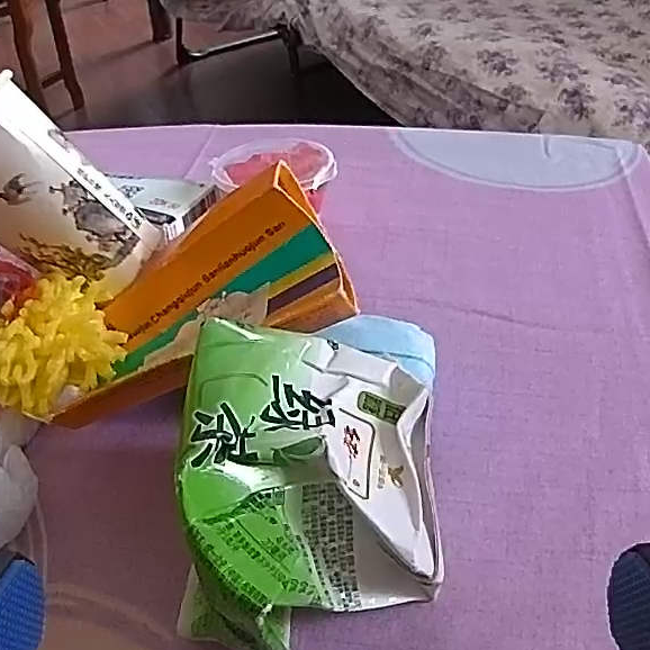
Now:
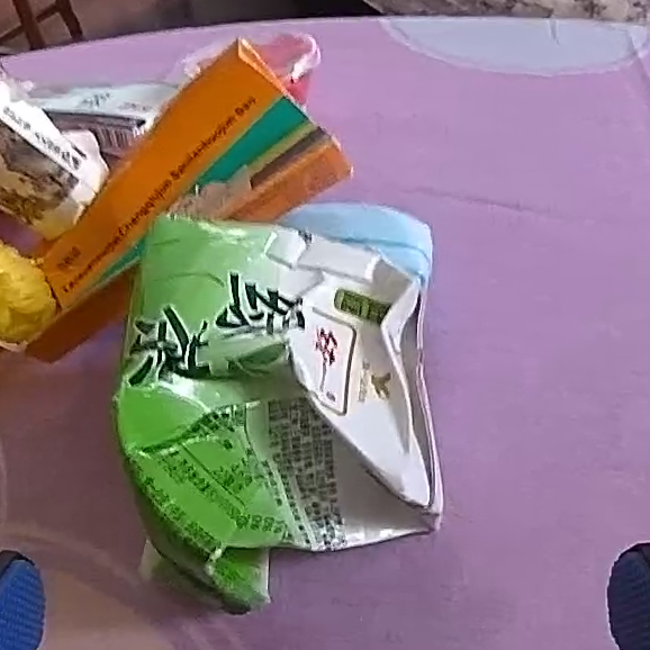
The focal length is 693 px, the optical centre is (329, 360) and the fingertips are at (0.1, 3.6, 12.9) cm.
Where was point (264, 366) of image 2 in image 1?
[302, 456]
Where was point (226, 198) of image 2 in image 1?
[252, 306]
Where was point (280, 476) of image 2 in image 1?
[310, 548]
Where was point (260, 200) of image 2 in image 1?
[289, 310]
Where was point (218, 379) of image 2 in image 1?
[264, 465]
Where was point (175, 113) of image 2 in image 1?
[208, 222]
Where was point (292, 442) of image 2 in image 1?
[320, 521]
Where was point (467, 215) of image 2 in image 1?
[465, 325]
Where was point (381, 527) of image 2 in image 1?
[390, 595]
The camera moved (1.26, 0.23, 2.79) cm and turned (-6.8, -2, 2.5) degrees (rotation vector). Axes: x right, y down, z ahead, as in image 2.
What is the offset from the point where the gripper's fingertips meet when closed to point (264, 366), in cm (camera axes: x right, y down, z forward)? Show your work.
In image 1: (302, 456)
Lens distortion: small
Without the rotation = (302, 456) rotated by (6.8, 2, -2.5) degrees = (329, 374)
Parallax in x = 329 − 264 = 65 px
Pixels from centre = 329 − 329 = 0 px
Depth = (focal length × move right − pixels from centre × move ahead) / parallax = (693 × 1.26 − 0 × 2.79) / 65 = (873.18 − 0) / 65 = 873.18 / 65 = 13.4 cm
Right of the camera = (x − centre x) × depth / focal length = (264 − 329) × 13.4 / 693 = -1.3 cm
Down from the camera = (y − centre y) × depth / focal length = (366 − 360) × 13.4 / 693 = 0.1 cm
From the fingertips = (right, down, depth) − fingertips = (-1.3, 0.1, 13.4) − (0.1, 3.6, 12.9) = (-1.4, -3.5, 0.5) cm
Would closing now pinch that exact spot? no
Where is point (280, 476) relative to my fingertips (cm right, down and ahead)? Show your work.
In image 1: (310, 548)
Lens distortion: small
Without the rotation = (310, 548) rotated by (6.8, 2, -2.5) degrees = (341, 462)
Parallax in x = 341 − 280 = 61 px
Pixels from centre = 341 − 329 = 12 px
Depth = (focal length × move right − pixels from centre × move ahead) / parallax = (693 × 1.26 − 12 × 2.79) / 61 = (873.18 − 33.48) / 61 = 839.7 / 61 = 13.8 cm
Right of the camera = (x − centre x) × depth / focal length = (280 − 329) × 13.8 / 693 = -1.0 cm
Down from the camera = (y − centre y) × depth / focal length = (476 − 360) × 13.8 / 693 = 2.3 cm
From the fingertips = (right, down, depth) − fingertips = (-1.0, 2.3, 13.8) − (0.1, 3.6, 12.9) = (-1.1, -1.3, 0.9) cm
Would closing now pinch that exact spot? maybe
